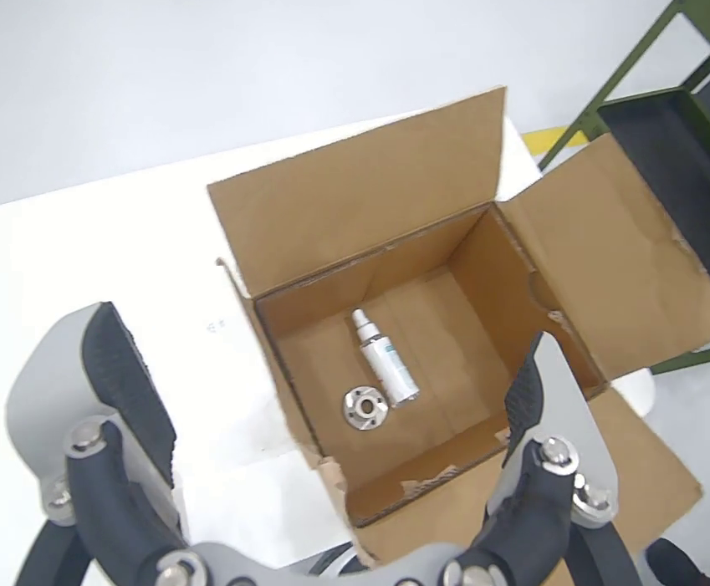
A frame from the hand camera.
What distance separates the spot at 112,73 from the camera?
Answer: about 137.5 cm
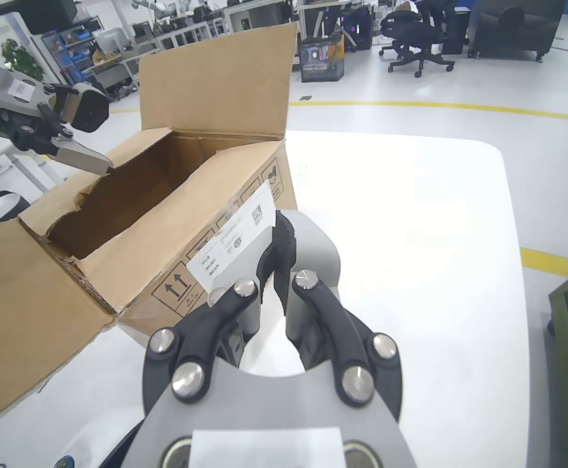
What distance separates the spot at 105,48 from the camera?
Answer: about 379.8 cm
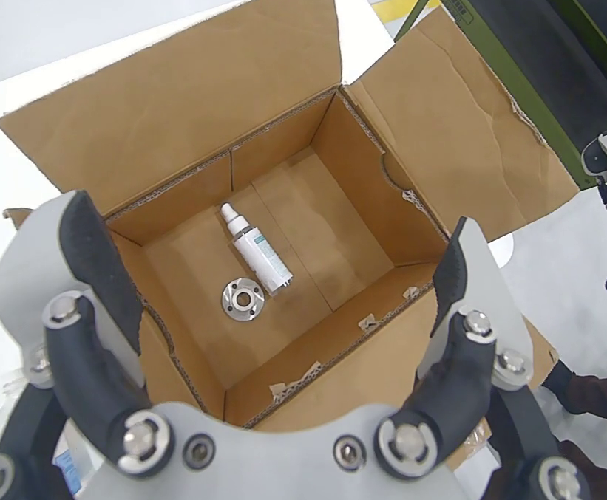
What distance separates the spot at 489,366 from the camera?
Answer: about 8.1 cm
